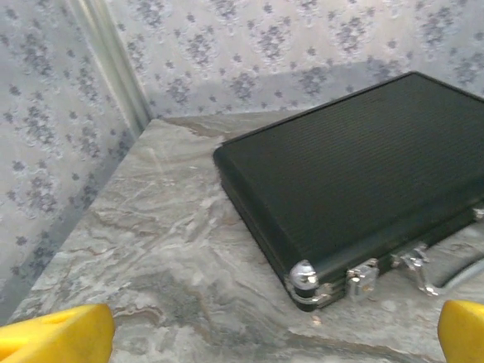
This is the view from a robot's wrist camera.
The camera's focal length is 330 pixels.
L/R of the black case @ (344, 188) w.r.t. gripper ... right
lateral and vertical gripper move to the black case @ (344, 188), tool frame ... 63 mm right, 43 mm down
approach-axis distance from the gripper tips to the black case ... 194 mm
